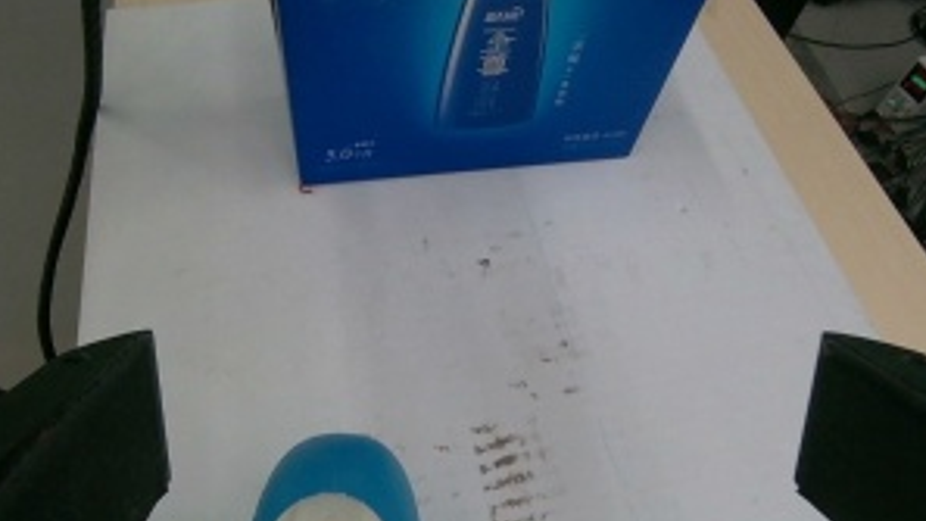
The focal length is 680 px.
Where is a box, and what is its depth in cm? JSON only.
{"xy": [478, 54], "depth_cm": 40.0}
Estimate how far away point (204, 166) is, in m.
0.482
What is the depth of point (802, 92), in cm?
58.0
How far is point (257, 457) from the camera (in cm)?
37.7
